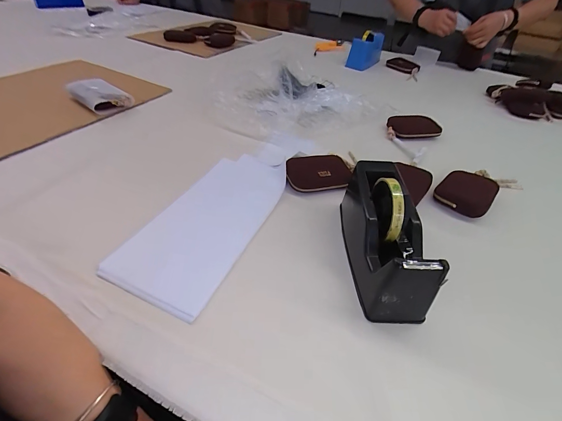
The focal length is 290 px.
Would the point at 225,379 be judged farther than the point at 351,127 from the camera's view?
No

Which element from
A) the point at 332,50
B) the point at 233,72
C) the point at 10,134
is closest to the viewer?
the point at 10,134

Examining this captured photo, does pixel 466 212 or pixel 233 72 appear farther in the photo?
pixel 233 72

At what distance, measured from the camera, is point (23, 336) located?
0.810 ft

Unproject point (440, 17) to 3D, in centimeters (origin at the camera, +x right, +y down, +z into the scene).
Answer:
(55.9, -67.5, 101.6)

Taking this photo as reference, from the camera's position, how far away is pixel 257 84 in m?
0.80

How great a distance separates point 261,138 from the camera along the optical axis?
60.5 centimetres

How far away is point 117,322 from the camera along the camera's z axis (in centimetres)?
31.8

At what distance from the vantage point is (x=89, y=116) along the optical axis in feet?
2.05

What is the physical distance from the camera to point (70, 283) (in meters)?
0.34

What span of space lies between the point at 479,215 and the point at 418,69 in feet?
2.52

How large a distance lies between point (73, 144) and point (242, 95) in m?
0.40

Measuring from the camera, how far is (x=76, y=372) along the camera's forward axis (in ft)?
0.88

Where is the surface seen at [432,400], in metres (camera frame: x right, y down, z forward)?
(0.147, 0.184, 0.282)

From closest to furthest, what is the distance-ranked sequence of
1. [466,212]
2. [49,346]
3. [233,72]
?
1. [49,346]
2. [466,212]
3. [233,72]

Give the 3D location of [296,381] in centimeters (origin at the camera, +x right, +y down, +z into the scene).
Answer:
(1.5, 16.7, 28.5)

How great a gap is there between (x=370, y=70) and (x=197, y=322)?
1040mm

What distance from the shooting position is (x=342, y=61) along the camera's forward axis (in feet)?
3.56

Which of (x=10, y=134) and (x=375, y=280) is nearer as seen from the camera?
(x=375, y=280)

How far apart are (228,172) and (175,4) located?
136.6 cm

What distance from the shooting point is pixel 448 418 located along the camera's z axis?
0.890ft

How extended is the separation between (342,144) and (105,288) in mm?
547

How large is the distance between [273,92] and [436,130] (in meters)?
0.41
